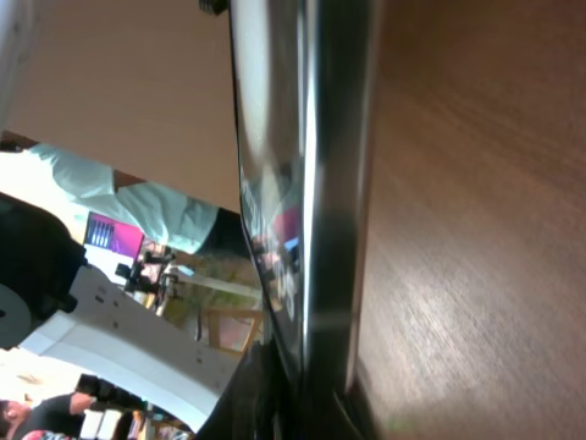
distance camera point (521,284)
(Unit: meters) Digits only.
0.326
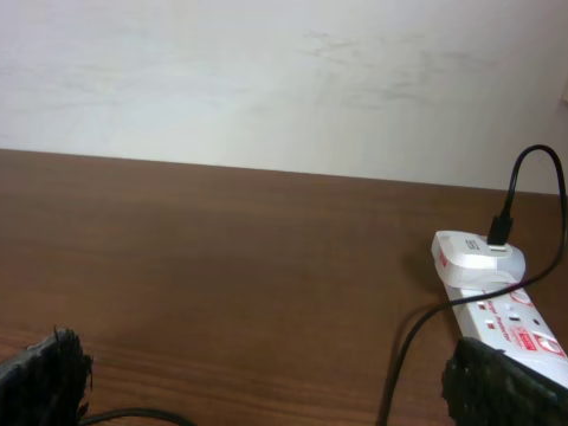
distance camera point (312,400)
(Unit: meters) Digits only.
0.273
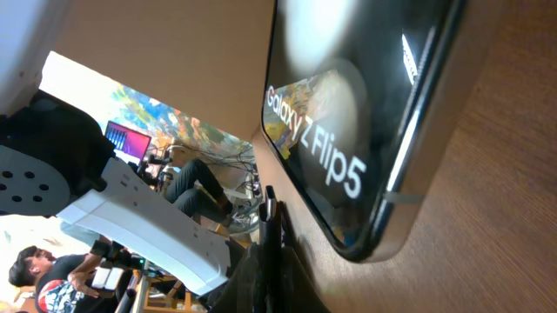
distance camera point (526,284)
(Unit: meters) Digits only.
0.233
